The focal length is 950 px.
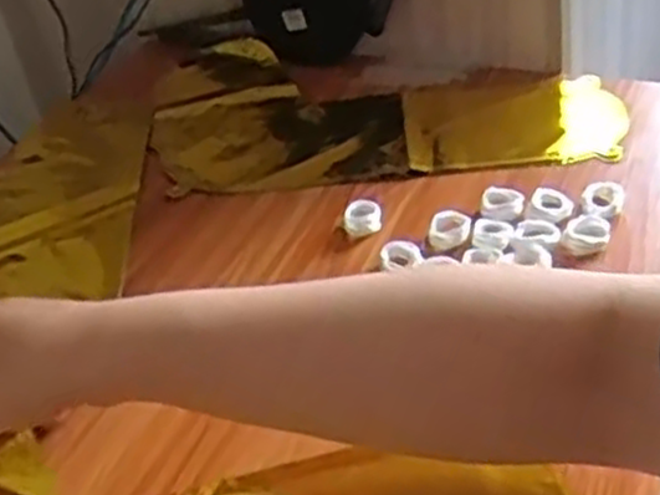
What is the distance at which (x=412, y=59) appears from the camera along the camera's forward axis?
0.84m

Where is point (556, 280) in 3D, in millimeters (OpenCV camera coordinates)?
(98, 14, 406)

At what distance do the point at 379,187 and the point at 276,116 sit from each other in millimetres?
154

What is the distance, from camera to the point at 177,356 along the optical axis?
42.4 centimetres

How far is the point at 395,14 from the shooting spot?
0.83 m

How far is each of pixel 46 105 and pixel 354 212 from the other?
0.51m

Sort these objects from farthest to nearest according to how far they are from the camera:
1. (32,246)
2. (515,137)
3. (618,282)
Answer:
(515,137) > (32,246) > (618,282)

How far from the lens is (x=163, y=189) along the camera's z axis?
0.72 m

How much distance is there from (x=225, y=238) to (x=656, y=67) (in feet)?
5.54

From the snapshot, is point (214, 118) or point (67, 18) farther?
point (67, 18)

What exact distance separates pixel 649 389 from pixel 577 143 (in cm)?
35.4

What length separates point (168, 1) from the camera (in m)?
0.87

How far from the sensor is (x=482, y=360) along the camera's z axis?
400 millimetres

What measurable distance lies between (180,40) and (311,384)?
0.55 metres

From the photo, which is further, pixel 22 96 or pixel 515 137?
pixel 22 96

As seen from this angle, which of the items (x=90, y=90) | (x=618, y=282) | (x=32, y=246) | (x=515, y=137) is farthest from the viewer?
(x=90, y=90)

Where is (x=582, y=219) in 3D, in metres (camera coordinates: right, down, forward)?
(0.163, -0.018, 0.603)

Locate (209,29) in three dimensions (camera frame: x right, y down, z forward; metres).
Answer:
(-0.110, -0.200, 0.870)

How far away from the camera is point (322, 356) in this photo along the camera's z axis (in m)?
0.41

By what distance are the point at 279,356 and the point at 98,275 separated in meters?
0.28

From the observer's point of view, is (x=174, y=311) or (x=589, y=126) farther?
(x=589, y=126)

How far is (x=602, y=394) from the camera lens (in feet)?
1.28

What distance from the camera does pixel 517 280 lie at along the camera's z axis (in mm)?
403
